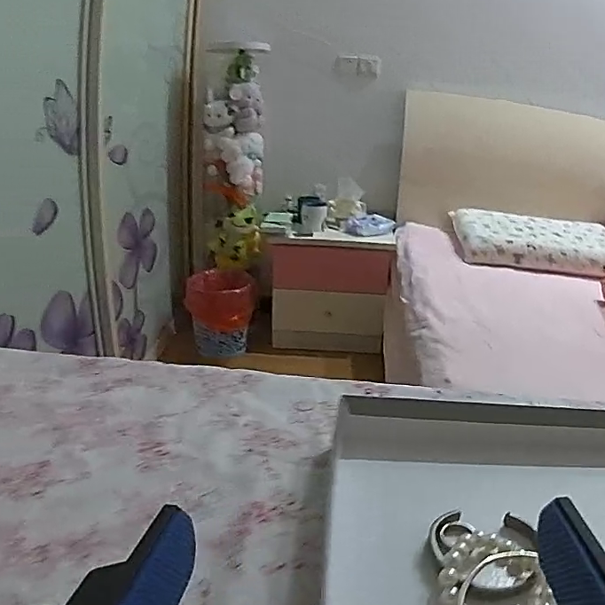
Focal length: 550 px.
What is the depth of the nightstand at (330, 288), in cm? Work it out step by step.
True size ≈ 46.2 cm
Opposite edges: (328, 348), (333, 230)
Size in the image = √((333 - 328)² + (348 - 230)²) = 118 px
Depth = focal length · true size / size in the image = 550 · 46.2 / 118 = 215.3 cm
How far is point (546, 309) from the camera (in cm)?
152.0
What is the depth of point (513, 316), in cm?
145.8
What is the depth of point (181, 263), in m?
2.215
